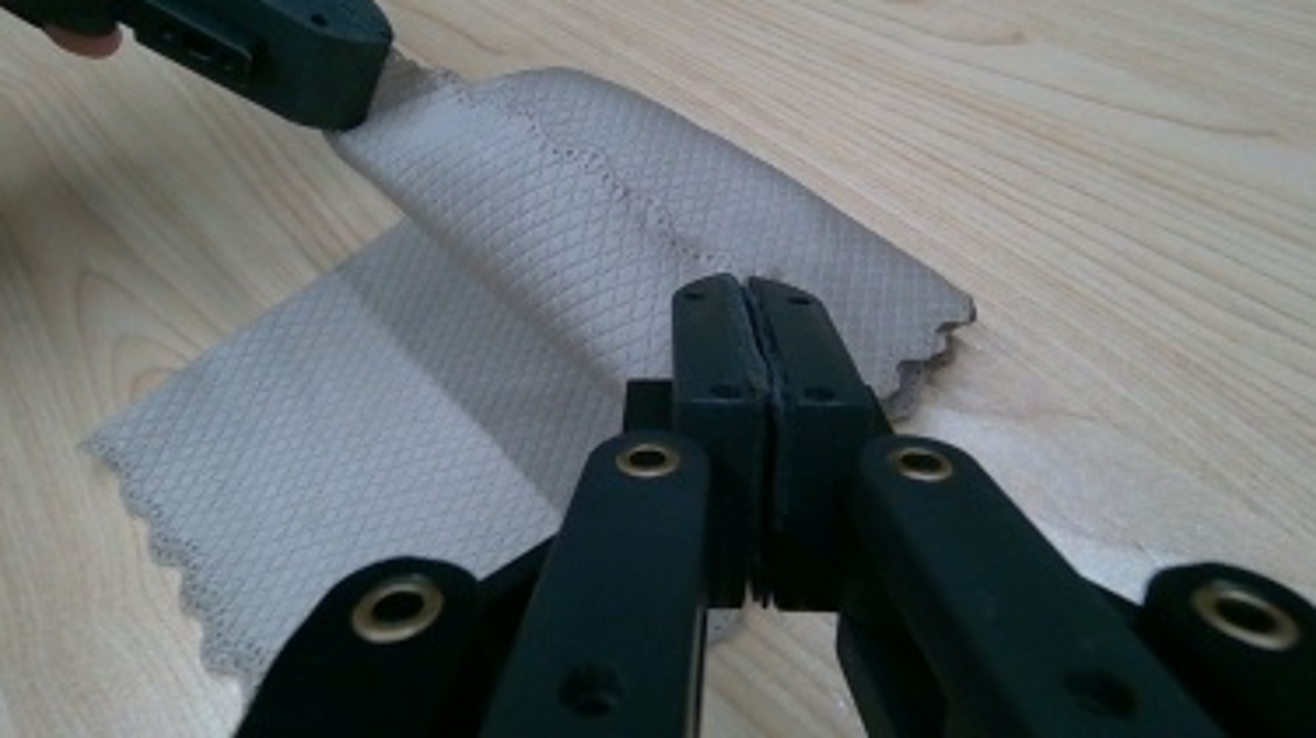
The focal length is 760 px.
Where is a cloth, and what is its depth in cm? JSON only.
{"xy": [376, 431], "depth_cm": 16.1}
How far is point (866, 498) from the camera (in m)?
0.07
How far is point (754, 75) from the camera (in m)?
0.21
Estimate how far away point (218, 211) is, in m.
0.21
